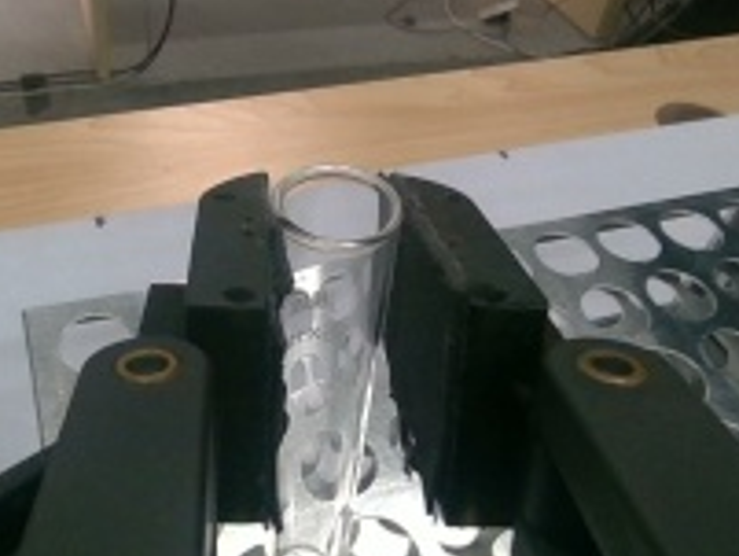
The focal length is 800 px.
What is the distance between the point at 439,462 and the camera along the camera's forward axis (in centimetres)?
8.9

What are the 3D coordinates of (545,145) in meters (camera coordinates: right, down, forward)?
(0.087, -0.067, 0.418)

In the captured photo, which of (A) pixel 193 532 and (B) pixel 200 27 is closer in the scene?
(A) pixel 193 532

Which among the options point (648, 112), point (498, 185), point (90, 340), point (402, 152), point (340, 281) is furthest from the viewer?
point (648, 112)

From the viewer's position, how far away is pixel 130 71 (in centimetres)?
156.1

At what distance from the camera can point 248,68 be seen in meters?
1.624

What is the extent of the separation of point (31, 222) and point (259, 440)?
1.005 feet

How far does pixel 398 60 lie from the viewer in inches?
67.86

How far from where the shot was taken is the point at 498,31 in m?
1.871

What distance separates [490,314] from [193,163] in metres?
0.336

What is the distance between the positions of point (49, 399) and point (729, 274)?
0.196 meters

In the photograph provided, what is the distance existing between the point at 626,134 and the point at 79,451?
1.365ft

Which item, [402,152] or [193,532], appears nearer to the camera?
[193,532]

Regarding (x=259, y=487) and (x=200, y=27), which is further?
(x=200, y=27)

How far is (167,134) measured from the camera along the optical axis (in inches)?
16.12

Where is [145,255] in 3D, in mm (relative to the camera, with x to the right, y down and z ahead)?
(-93, -9, 321)

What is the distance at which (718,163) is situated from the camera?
1.405 ft

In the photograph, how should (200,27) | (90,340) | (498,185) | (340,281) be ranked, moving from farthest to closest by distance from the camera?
(200,27) → (498,185) → (90,340) → (340,281)

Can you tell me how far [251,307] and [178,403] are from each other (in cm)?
1.5

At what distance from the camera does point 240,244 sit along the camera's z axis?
91 millimetres

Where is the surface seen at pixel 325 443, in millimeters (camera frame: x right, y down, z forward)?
(-7, 24, 119)

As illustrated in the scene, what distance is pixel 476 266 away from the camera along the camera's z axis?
0.089 m

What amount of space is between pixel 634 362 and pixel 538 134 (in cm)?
39.7
